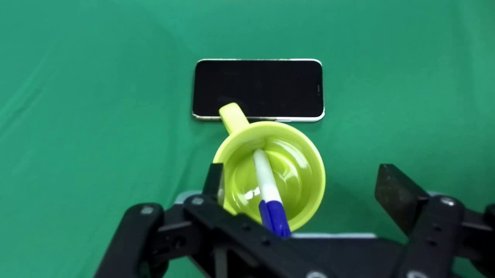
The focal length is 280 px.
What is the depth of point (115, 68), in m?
0.342
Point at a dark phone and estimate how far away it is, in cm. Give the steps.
Pixel: (258, 88)
Endpoints: (193, 90), (323, 90)
Span in the image = 323 - 193 = 130 px
True span ~ 14.7 cm
Depth = focal length * true span / span in the image = 280 * 14.7 / 130 = 31.7 cm
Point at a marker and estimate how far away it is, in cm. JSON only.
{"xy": [266, 181], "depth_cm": 23.1}
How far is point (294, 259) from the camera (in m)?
0.075
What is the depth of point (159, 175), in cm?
30.7
